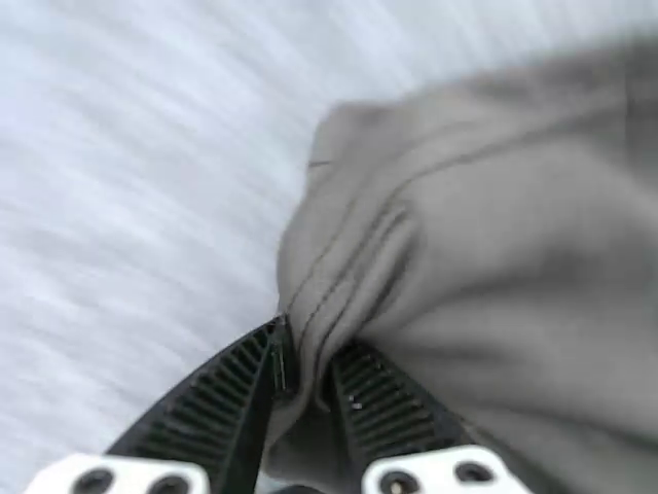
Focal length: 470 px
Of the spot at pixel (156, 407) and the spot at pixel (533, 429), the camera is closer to the spot at pixel (156, 407).
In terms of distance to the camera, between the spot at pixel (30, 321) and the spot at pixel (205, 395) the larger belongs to the spot at pixel (30, 321).
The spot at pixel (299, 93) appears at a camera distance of 11.2 cm.
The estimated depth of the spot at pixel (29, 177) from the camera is 11.8 cm.
